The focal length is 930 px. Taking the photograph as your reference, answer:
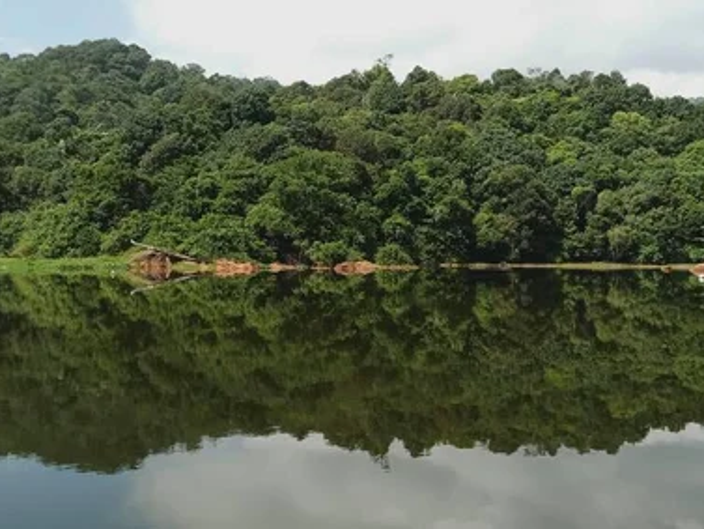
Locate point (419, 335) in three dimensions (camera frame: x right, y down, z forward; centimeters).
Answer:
(164, 173, 2278)

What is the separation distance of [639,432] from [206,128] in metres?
57.1

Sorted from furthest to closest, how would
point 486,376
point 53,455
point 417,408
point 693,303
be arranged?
point 693,303 > point 486,376 > point 417,408 > point 53,455

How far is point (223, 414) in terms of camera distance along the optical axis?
14.1m

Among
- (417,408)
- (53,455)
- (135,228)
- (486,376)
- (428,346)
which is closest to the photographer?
(53,455)

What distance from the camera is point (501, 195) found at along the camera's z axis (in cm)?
6366

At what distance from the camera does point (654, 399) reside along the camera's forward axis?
15.5m

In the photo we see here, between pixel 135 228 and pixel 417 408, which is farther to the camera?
pixel 135 228

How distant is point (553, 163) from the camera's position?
71.3 metres

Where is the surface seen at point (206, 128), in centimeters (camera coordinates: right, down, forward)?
(-1049, -982, 6710)

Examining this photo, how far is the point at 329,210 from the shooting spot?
5861 centimetres

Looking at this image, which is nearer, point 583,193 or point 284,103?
point 583,193

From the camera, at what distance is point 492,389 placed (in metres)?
15.9

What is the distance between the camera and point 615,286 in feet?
135

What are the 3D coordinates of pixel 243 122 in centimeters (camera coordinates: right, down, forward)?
(-806, -1055, 6930)

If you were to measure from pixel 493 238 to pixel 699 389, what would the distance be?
145 feet

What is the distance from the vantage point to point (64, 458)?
1154cm

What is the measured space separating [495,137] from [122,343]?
183 feet

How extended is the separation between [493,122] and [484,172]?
15.4 metres

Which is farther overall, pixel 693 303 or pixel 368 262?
pixel 368 262

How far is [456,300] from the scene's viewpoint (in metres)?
33.5

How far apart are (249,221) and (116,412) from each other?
138ft

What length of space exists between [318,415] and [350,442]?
1.55 metres
